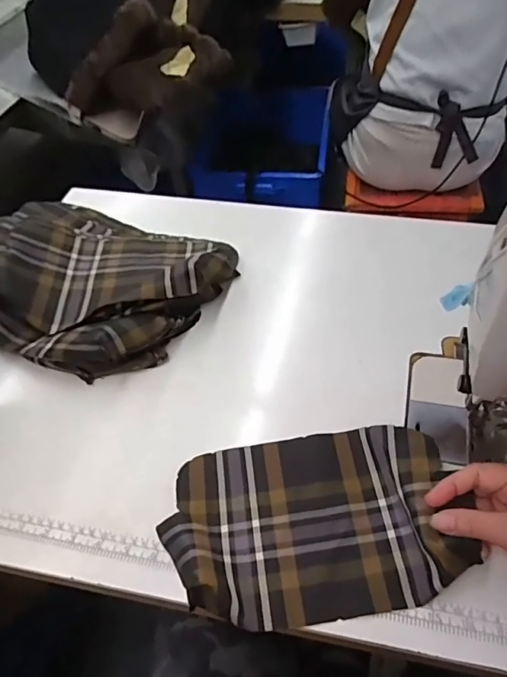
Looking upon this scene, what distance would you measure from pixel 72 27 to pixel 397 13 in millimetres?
606

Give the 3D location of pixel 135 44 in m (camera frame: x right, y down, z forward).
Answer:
(-0.209, -0.522, 0.986)

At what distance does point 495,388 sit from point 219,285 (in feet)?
1.11

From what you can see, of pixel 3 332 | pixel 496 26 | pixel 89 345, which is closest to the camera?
pixel 89 345

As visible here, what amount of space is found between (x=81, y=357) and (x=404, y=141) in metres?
0.87

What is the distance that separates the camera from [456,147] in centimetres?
101.0

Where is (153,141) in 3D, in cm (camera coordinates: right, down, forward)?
(-23.8, -46.8, 128.6)

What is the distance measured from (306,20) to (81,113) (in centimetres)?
58.3

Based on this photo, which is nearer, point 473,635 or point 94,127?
point 473,635

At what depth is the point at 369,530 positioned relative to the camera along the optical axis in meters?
0.38

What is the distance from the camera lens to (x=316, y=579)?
13.88 inches

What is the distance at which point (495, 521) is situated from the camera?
12.21 inches

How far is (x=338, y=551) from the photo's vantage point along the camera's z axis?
14.46 inches

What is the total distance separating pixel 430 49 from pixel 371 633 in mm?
1024

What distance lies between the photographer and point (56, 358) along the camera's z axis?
50.7 centimetres

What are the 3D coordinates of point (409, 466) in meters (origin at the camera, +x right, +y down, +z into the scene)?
(0.133, 0.110, 0.384)

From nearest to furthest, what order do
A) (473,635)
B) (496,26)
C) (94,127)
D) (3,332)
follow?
1. (473,635)
2. (3,332)
3. (496,26)
4. (94,127)

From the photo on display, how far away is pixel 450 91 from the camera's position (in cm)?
98.5

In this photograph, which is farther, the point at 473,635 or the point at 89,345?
the point at 89,345

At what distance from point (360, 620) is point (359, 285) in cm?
43.0

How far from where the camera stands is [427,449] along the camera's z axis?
392mm

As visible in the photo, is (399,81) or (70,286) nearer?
(70,286)

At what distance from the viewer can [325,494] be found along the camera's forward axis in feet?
1.34
